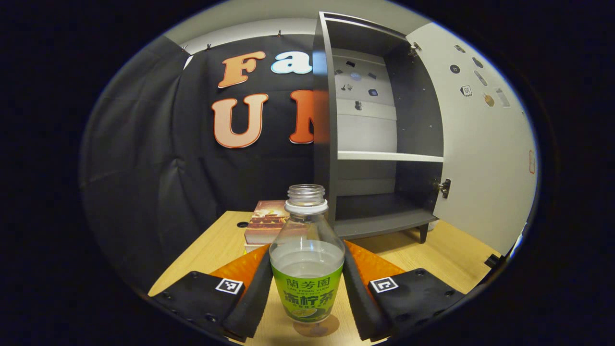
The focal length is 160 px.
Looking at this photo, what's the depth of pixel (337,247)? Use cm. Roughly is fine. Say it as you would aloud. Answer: Eleven centimetres
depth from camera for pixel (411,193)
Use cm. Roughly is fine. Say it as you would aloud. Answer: Forty-eight centimetres
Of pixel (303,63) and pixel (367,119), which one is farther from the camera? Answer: Pixel (303,63)
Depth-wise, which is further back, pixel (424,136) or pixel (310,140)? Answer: Pixel (310,140)
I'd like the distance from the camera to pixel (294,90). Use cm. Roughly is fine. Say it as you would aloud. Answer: Sixty-six centimetres
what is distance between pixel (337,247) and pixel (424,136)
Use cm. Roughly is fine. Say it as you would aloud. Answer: Fifty-two centimetres
